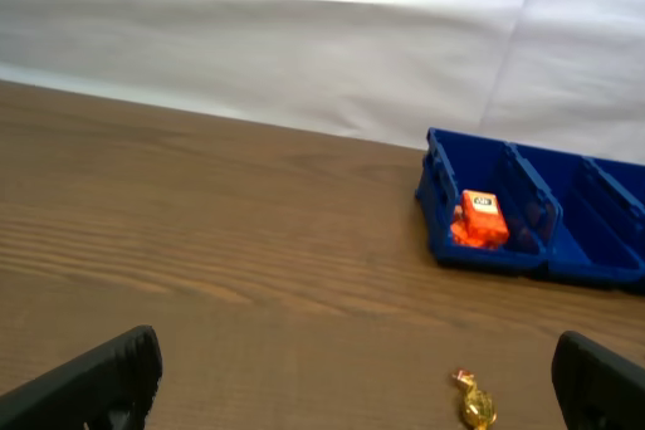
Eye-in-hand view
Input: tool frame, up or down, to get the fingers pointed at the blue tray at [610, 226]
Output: down
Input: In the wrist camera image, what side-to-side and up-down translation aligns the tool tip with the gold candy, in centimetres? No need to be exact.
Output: right: 8 cm; down: 16 cm
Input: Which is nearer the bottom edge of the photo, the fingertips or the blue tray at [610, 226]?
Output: the fingertips
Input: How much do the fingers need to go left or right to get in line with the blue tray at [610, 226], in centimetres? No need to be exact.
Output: right: 25 cm
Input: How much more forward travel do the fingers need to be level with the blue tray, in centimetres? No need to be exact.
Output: approximately 31 cm
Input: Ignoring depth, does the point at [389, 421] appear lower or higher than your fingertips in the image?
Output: lower
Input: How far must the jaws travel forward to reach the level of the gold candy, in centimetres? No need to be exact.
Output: approximately 11 cm
